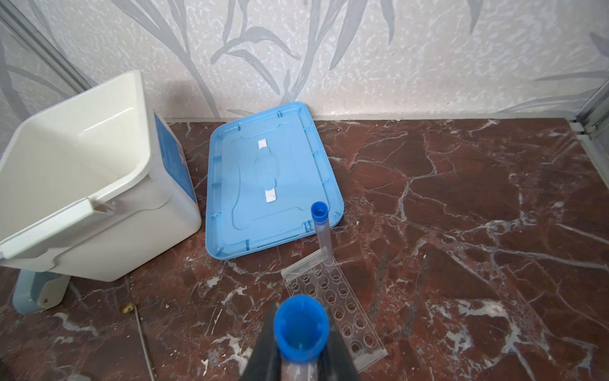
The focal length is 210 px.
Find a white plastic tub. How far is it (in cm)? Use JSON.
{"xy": [98, 201], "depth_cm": 24.6}
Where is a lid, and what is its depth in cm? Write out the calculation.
Position in the image: (269, 171)
Edges: (207, 198), (328, 159)
Span in the image = sqrt((328 - 207)^2 + (198 - 159)^2) = 127 px
True span: about 25.1 cm
Depth = focal length * true span / span in the image = 210 * 25.1 / 127 = 41.5 cm
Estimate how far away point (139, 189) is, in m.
0.276
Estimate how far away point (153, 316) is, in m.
0.337
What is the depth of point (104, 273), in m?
0.351
